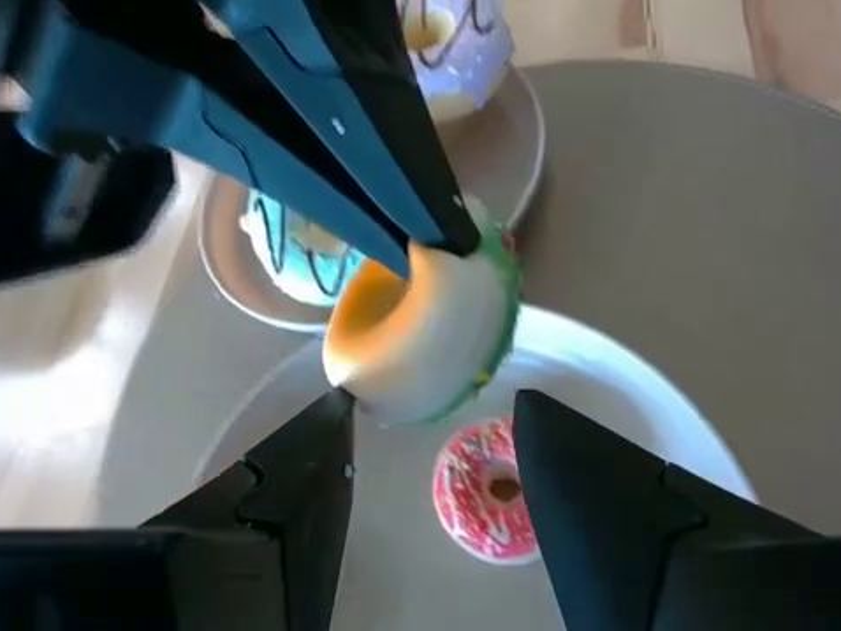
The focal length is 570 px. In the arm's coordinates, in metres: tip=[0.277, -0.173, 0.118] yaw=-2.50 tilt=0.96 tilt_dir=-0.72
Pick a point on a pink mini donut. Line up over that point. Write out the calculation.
Pink mini donut: pixel (486, 491)
Spot straight below the gripper: (445, 419)
Offset right in the image ≈ -0.005 m, after correcting for the viewing angle (in raw pixels, the point is right of the landing spot)
Offset up in the image ≈ 0.014 m, after correcting for the viewing angle (in raw pixels, the point is below the landing spot)
Image right, in the arm's axes = (cos(yaw), sin(yaw)) = (cos(-2.50), sin(-2.50)) = (-0.801, -0.598)
Image up, in the arm's axes = (-sin(yaw), cos(yaw)) = (0.598, -0.801)
Move = offset right × image right + offset up × image up = -0.005 × (-0.801, -0.598) + 0.014 × (0.598, -0.801) = (0.012, -0.008) m
Target = tip + move = (0.277, -0.173) + (0.012, -0.008) = (0.289, -0.181) m
Length of the move = √(0.012² + (-0.008)²) = 0.014 m
Lined up already (within 0.02 m)? 0.014 < 0.02, so yes
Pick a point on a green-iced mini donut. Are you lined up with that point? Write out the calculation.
Green-iced mini donut: pixel (424, 333)
Spot straight below the gripper: (445, 419)
Offset right in the image ≈ 0.001 m
Offset up in the image ≈ 0.008 m
Image right, in the arm's axes = (cos(yaw), sin(yaw)) = (cos(-2.50), sin(-2.50)) = (-0.801, -0.598)
Image up, in the arm's axes = (-sin(yaw), cos(yaw)) = (0.598, -0.801)
Move = offset right × image right + offset up × image up = 0.001 × (-0.801, -0.598) + 0.008 × (0.598, -0.801) = (0.004, -0.007) m
Target = tip + move = (0.277, -0.173) + (0.004, -0.007) = (0.281, -0.180) m
Length of the move = √(0.004² + (-0.007)²) = 0.008 m
Lined up (within 0.02 m)? 0.008 < 0.02, so yes
